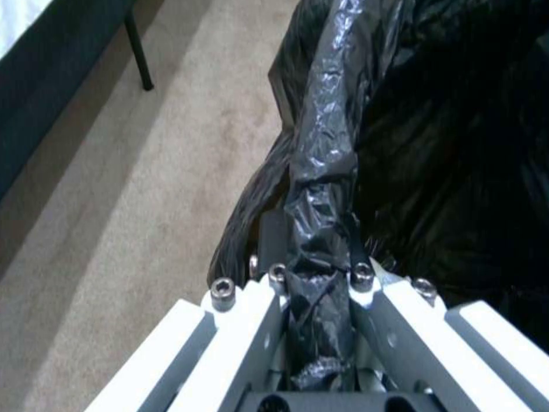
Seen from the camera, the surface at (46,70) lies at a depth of 44 centimeters.
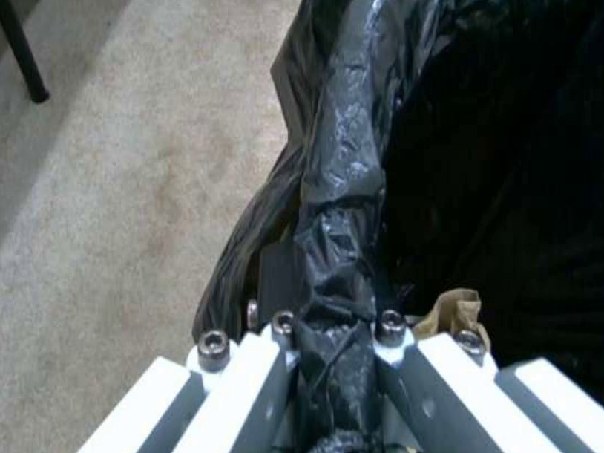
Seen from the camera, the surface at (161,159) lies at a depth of 61 centimeters.
